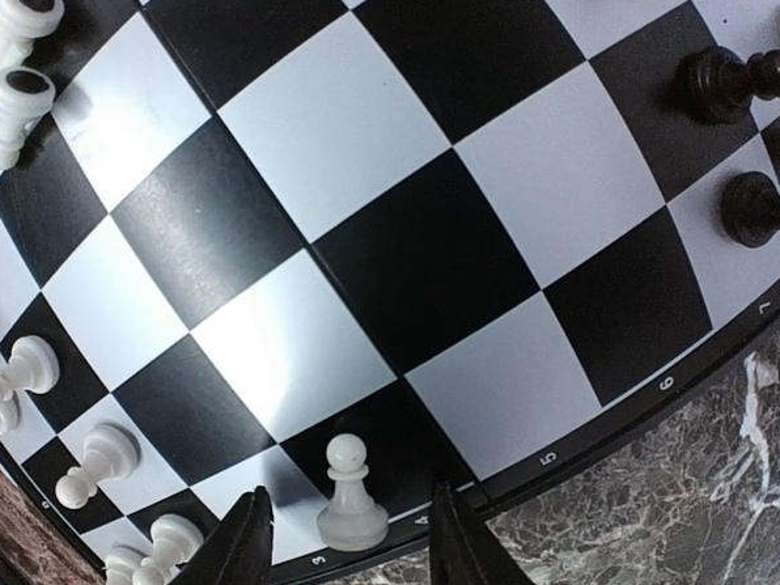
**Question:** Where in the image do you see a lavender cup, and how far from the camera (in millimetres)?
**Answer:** No lavender cup in view

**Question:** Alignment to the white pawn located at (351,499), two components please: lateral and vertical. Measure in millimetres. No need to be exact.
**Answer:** Right: 0 mm; up: 5 mm

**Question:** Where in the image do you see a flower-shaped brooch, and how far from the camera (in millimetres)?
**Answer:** Not in the image

